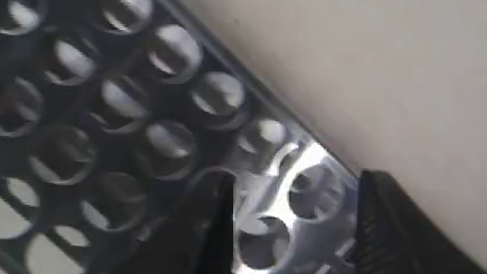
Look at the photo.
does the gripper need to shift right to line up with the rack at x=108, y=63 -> No
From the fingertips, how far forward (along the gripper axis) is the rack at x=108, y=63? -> 92 mm
